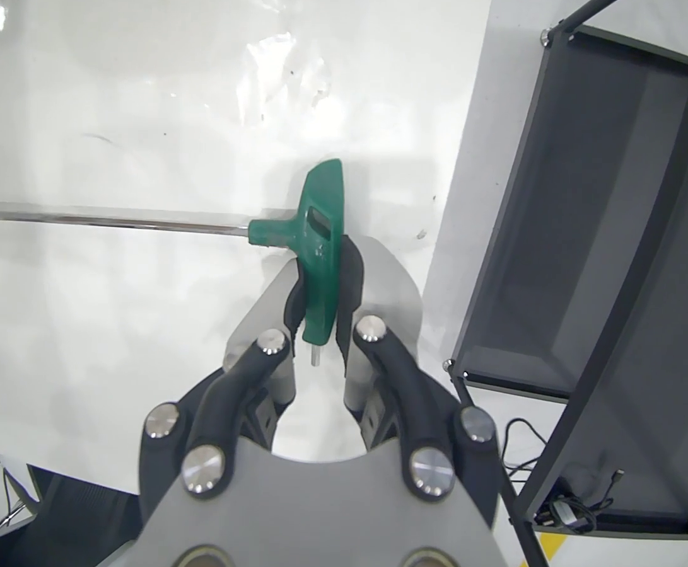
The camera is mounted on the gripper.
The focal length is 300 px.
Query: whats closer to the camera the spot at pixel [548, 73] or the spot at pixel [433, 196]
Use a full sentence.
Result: Comparing the spot at pixel [548, 73] and the spot at pixel [433, 196], the smaller distance from the camera belongs to the spot at pixel [433, 196].
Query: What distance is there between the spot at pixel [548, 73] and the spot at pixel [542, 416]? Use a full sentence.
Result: The spot at pixel [548, 73] and the spot at pixel [542, 416] sit about 85.5 centimetres from each other.
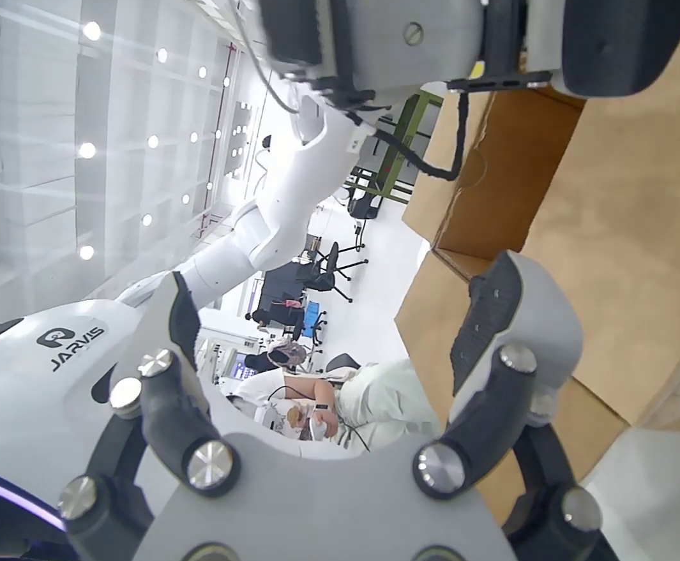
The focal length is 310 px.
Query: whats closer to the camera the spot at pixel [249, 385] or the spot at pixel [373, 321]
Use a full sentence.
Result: Comparing the spot at pixel [249, 385] and the spot at pixel [373, 321], the smaller distance from the camera belongs to the spot at pixel [249, 385].
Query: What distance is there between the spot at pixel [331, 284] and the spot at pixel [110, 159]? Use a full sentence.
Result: The spot at pixel [331, 284] and the spot at pixel [110, 159] sit about 399.8 centimetres from each other.
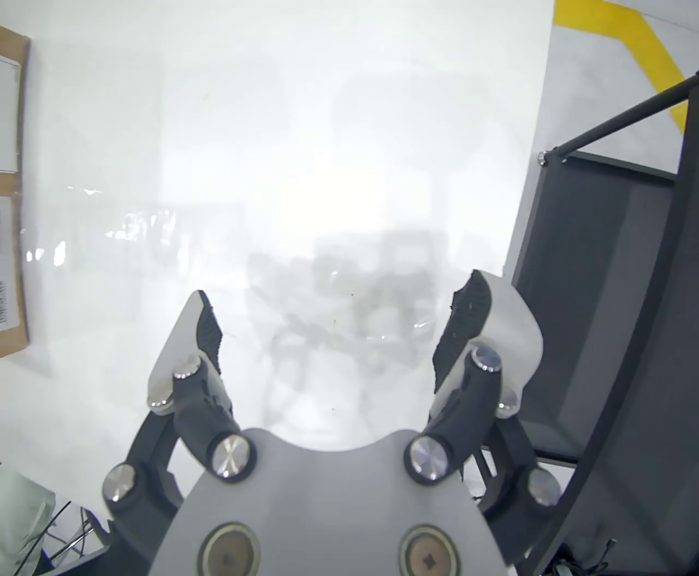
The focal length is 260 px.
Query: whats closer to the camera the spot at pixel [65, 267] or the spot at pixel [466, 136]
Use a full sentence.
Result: Comparing the spot at pixel [65, 267] and the spot at pixel [466, 136], the smaller distance from the camera belongs to the spot at pixel [466, 136].
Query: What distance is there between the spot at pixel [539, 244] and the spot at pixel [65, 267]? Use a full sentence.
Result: The spot at pixel [539, 244] and the spot at pixel [65, 267] sit about 81.9 centimetres from each other.
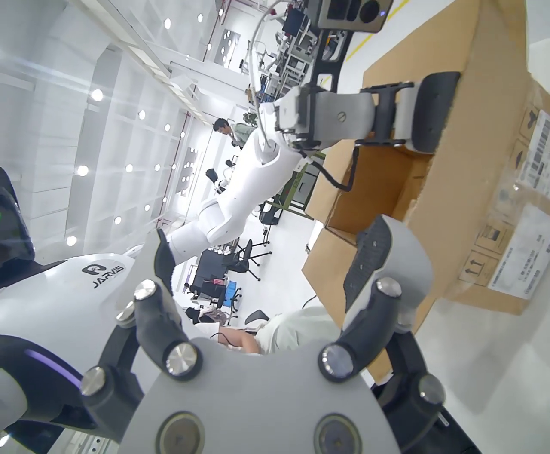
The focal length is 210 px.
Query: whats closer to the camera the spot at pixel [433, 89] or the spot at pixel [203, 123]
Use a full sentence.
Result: Comparing the spot at pixel [433, 89] and the spot at pixel [203, 123], the smaller distance from the camera belongs to the spot at pixel [433, 89].
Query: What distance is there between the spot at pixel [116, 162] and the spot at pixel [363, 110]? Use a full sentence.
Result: The spot at pixel [116, 162] and the spot at pixel [363, 110] sit about 618.1 centimetres from each other.
